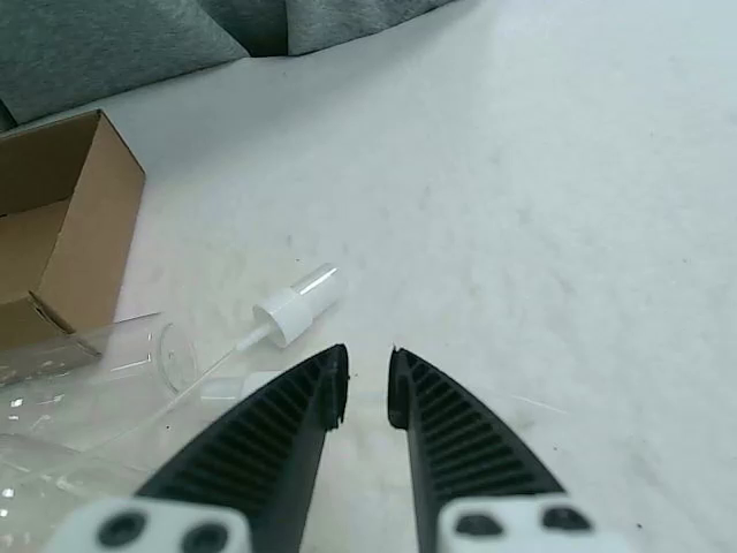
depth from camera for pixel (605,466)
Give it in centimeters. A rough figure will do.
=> 18 centimeters
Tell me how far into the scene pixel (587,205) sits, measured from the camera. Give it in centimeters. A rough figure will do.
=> 26 centimeters
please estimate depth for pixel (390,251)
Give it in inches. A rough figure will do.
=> 11 inches
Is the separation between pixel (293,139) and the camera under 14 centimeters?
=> no
